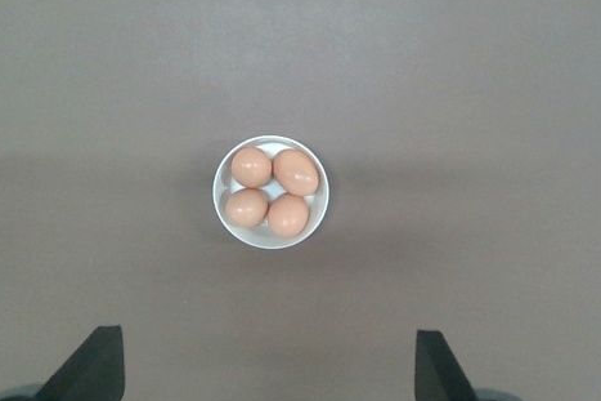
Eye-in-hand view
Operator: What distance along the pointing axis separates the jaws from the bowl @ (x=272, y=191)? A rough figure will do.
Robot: 382 mm from the fingertips.
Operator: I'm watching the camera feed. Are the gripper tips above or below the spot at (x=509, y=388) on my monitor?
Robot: The gripper tips appear above the spot at (x=509, y=388) in the picture.
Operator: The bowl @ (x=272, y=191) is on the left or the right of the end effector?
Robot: The answer is left.
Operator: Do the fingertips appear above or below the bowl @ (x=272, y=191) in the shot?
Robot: The fingertips appear below the bowl @ (x=272, y=191) in the shot.
